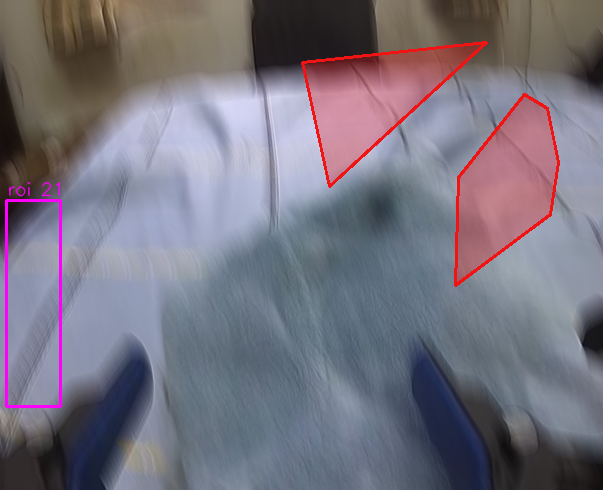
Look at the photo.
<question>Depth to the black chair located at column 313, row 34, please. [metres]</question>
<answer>1.181</answer>
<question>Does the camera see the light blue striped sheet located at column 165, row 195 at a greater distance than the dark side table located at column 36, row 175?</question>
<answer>No.</answer>
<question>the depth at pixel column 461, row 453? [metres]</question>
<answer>0.078</answer>
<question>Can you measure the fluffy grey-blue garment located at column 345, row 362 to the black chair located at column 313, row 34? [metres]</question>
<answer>1.279</answer>
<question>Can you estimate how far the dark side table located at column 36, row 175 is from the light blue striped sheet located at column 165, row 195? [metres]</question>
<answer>0.990</answer>
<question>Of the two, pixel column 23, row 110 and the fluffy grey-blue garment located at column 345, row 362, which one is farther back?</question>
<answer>pixel column 23, row 110</answer>
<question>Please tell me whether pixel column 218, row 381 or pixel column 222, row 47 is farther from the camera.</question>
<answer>pixel column 222, row 47</answer>
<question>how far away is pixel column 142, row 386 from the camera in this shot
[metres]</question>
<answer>0.105</answer>
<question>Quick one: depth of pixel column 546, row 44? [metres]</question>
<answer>1.206</answer>
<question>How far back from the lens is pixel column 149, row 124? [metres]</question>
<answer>0.522</answer>
